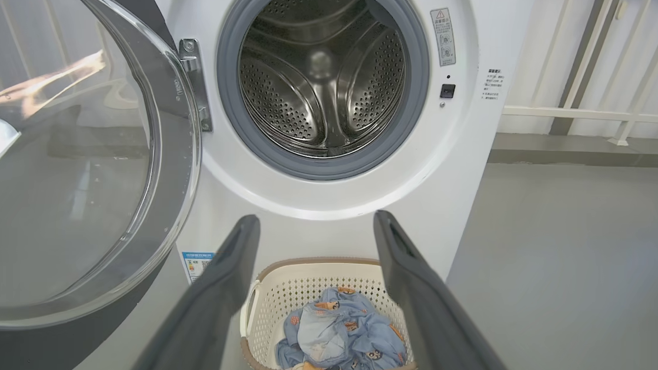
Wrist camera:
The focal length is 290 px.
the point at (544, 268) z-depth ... 29.5 inches
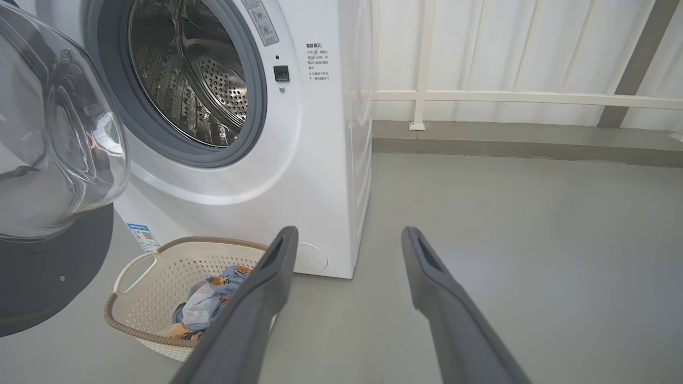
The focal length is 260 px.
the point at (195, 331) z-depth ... 18.7 inches
